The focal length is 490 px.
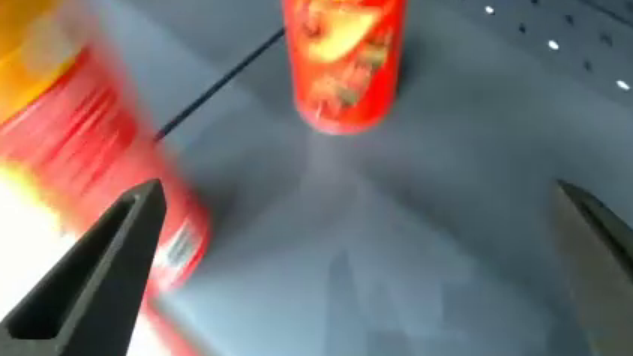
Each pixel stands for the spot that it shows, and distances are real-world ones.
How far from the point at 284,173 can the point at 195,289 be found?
0.089m

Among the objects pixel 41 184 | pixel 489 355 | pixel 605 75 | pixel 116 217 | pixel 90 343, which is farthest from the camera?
pixel 605 75

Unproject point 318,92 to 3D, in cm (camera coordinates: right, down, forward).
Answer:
(0.1, -5.0, 29.7)

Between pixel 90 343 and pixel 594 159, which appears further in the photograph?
pixel 594 159

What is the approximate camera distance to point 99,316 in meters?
0.085

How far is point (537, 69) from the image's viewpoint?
342 millimetres

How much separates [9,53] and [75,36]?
21mm

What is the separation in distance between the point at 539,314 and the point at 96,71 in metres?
0.240

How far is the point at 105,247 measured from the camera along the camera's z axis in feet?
0.318

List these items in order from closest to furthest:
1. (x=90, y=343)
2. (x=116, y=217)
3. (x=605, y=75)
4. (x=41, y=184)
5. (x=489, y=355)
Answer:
(x=90, y=343)
(x=116, y=217)
(x=41, y=184)
(x=489, y=355)
(x=605, y=75)

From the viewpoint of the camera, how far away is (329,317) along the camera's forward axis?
0.265 m

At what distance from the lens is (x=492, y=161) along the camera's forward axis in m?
0.308

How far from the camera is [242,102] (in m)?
0.341

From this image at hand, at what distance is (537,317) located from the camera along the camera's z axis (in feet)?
0.854

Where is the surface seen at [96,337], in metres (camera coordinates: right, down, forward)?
(-0.038, 0.027, 0.083)

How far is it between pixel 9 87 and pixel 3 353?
0.086 m

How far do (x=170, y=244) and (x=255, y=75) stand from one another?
15.3cm

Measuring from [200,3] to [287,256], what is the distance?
0.221m

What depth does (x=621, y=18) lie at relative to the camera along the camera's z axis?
0.965 ft

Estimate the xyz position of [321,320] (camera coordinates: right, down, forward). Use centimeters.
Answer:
(0.3, 7.8, 26.4)

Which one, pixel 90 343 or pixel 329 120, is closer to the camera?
pixel 90 343

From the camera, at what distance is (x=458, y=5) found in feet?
1.196

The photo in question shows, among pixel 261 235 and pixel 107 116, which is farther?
pixel 261 235
